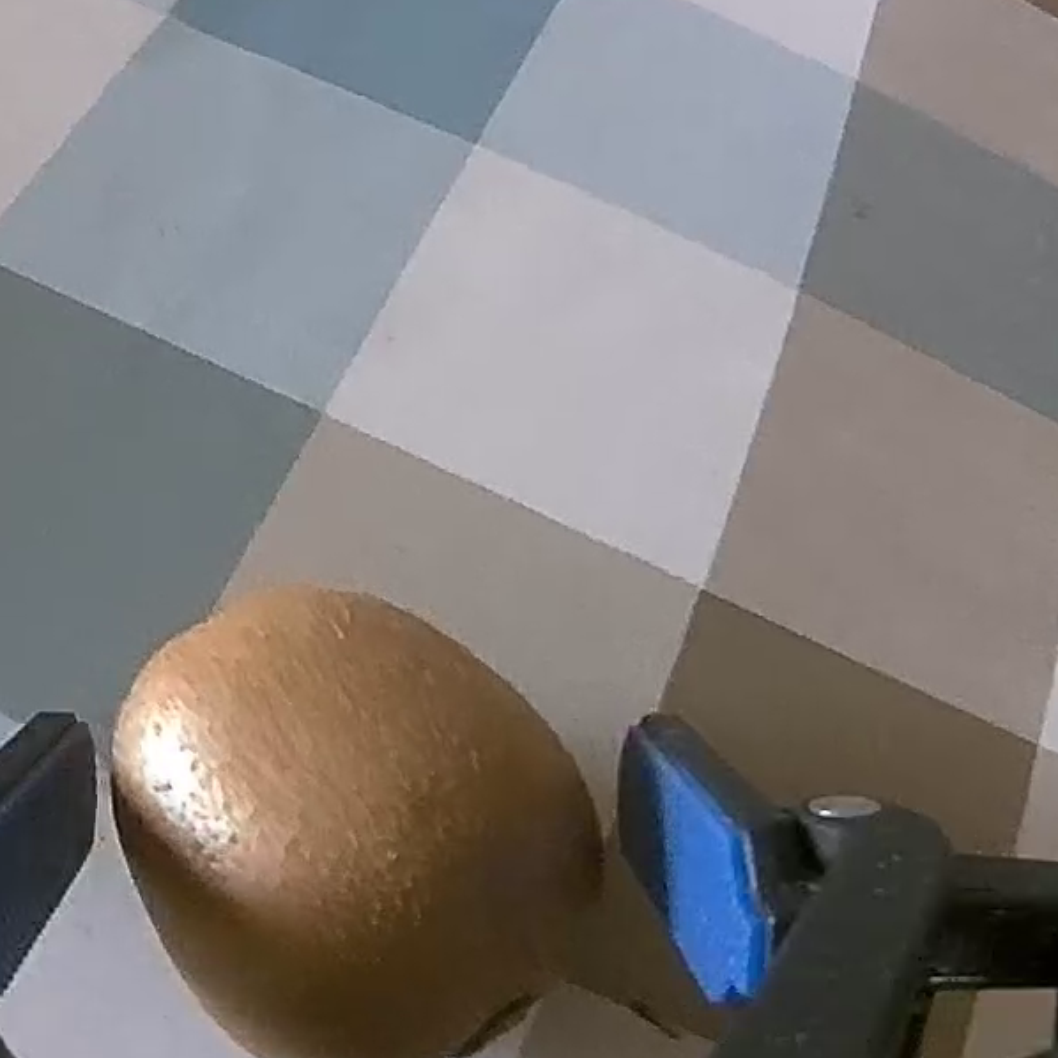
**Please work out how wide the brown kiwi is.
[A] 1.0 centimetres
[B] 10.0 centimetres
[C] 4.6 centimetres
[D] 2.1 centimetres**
[C] 4.6 centimetres

